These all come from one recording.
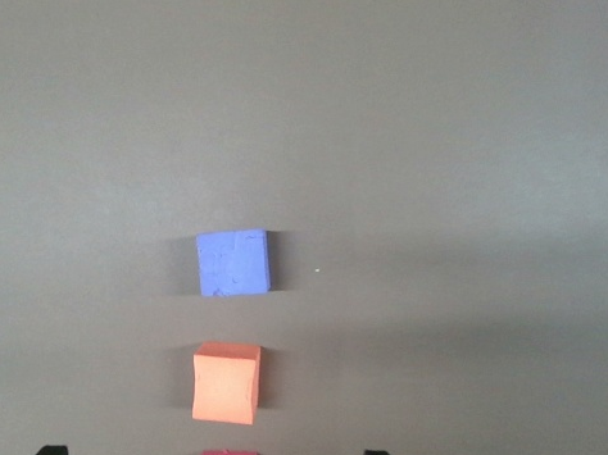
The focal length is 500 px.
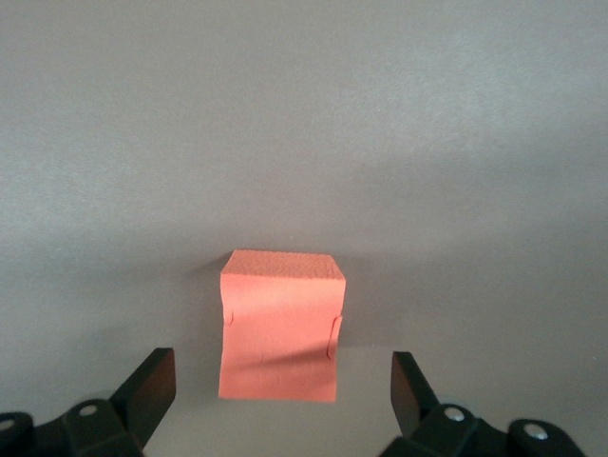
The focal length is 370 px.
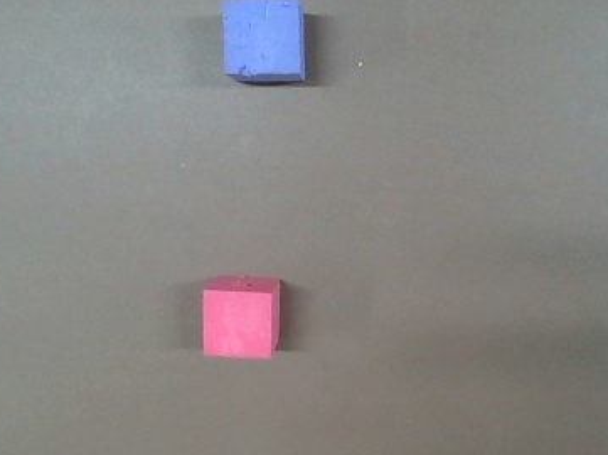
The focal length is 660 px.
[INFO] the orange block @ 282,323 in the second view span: 79 millimetres
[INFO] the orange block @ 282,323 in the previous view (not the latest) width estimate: 54 millimetres
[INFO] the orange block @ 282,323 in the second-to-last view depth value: 171 millimetres
